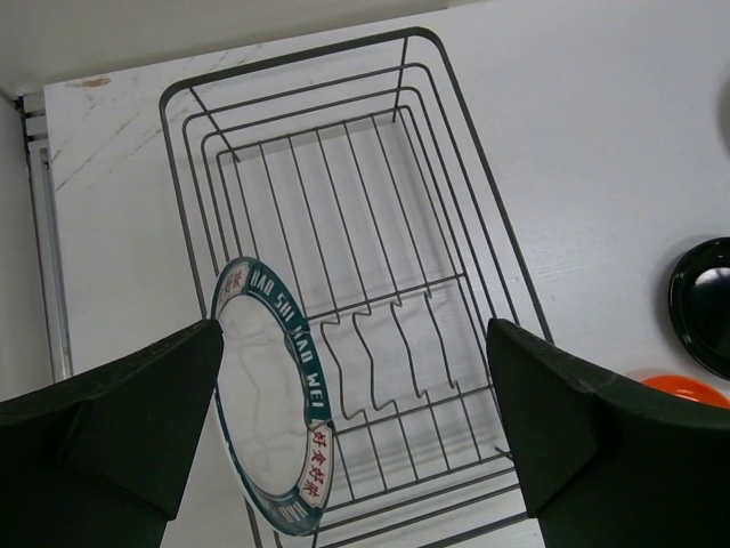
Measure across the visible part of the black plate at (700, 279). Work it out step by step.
Real size ~ 11.8 cm
Opposite edges: (699, 246), (699, 361)
Size in the image = 361 - 246 = 115 px
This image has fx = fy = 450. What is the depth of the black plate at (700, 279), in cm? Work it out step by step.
Depth = focal length * real size / size in the image = 450 * 11.8 / 115 = 46.2 cm
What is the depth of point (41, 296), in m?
0.461
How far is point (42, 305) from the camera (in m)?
0.459
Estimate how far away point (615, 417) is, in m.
0.073
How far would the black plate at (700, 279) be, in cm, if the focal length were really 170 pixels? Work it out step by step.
Depth = focal length * real size / size in the image = 170 * 11.8 / 115 = 17.4 cm
